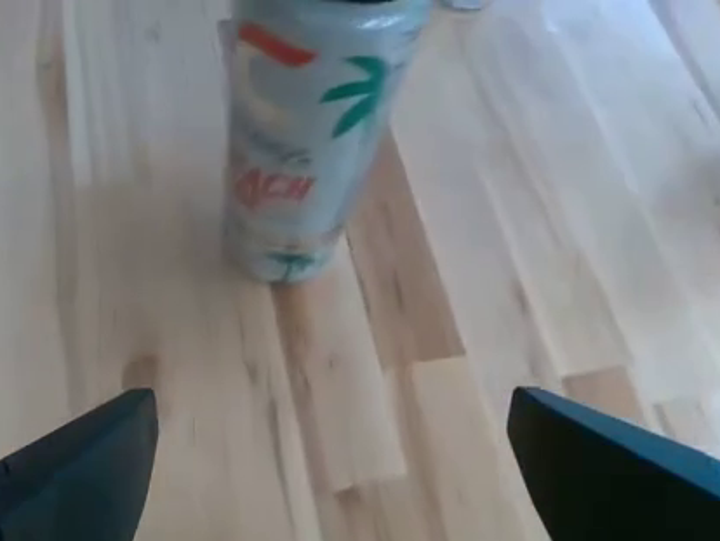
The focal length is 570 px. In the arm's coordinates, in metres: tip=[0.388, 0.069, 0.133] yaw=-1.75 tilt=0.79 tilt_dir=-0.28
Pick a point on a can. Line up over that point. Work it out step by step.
Can: at (320, 54)
Where the gripper would land: (280, 496)
Gap right in the image ≈ 0.000 m
Gap up in the image ≈ 0.104 m
Image right, in the arm's axes = (cos(yaw), sin(yaw)) = (cos(-1.75), sin(-1.75)) = (-0.178, -0.984)
Image up, in the arm's axes = (-sin(yaw), cos(yaw)) = (0.984, -0.178)
Move = gap right × image right + gap up × image up = 0.000 × (-0.178, -0.984) + 0.104 × (0.984, -0.178) = (0.102, -0.019) m
Goal = tip + move = (0.388, 0.069) + (0.102, -0.019) = (0.490, 0.050) m
Length of the move = √(0.102² + (-0.019)²) = 0.104 m
Lined up before moving (within 0.02 m)? 0.104 ≥ 0.02, so no
